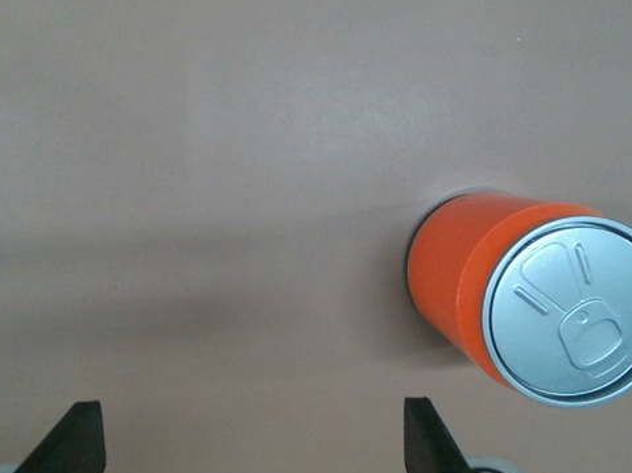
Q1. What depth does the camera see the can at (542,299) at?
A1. Around 43.6cm.

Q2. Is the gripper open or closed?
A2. The gripper is open, with a wide gap between its two fingers.

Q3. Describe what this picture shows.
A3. An orange can with a silver top stands on a plain grey-beige surface, with two dark gripper fingers at the bottom edge of the view.

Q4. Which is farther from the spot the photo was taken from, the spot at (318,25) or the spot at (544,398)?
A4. The farther one is the spot at (318,25).

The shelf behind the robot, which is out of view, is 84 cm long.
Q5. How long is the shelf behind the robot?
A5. 84 cm

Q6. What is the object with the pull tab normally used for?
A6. It is normally used to hold a drink.

